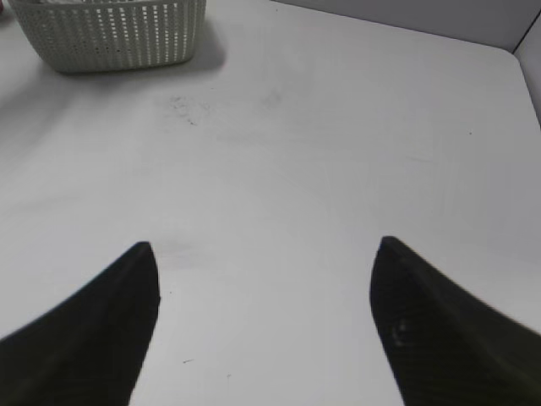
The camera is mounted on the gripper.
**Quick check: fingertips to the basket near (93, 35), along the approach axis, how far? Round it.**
About 37 centimetres

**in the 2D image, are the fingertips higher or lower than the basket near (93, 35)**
Lower

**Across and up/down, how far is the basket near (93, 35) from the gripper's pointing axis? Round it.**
Left 18 centimetres, then up 4 centimetres

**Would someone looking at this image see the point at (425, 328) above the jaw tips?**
No

